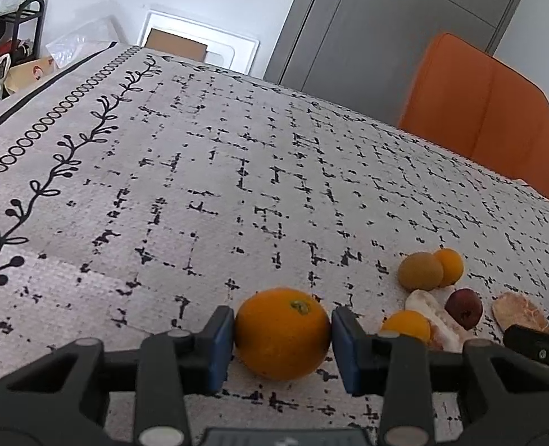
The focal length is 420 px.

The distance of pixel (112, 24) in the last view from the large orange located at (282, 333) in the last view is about 160.4 cm.
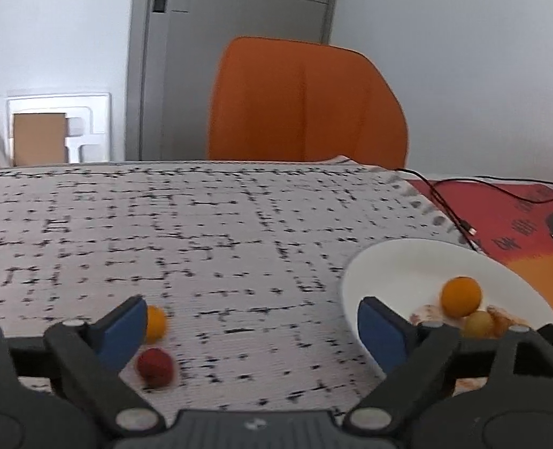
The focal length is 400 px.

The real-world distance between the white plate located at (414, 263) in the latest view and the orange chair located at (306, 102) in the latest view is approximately 57.1 cm.
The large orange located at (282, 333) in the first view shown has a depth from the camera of 13.5 cm.
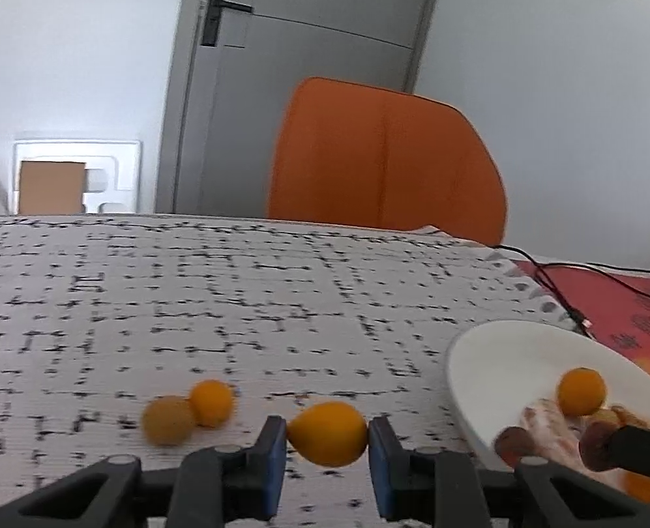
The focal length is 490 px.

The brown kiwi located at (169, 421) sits 22.0 cm from the camera.
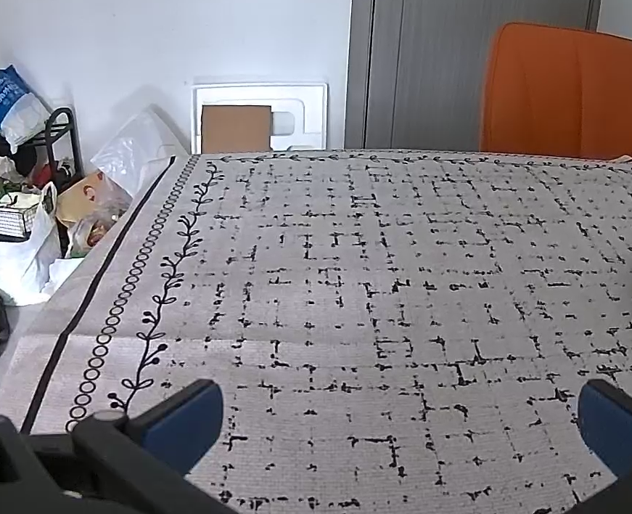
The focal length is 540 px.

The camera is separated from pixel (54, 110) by 172.5 cm.
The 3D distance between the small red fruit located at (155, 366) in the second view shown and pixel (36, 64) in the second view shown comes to 159.8 cm.
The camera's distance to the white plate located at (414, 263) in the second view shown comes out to 34.5 cm.
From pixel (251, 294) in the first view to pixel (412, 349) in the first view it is 11.3 cm.
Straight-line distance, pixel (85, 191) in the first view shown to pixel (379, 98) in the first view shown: 167.0 cm.
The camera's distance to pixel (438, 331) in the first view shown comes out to 19.9 cm.
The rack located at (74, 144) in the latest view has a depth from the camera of 186.0 cm.
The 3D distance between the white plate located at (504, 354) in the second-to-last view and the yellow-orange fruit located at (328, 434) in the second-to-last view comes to 22.9 cm.
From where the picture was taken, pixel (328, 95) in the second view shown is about 83.7 cm away.
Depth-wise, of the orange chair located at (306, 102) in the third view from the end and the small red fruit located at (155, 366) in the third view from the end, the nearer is the small red fruit.
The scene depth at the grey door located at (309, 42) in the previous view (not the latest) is 157.8 cm.
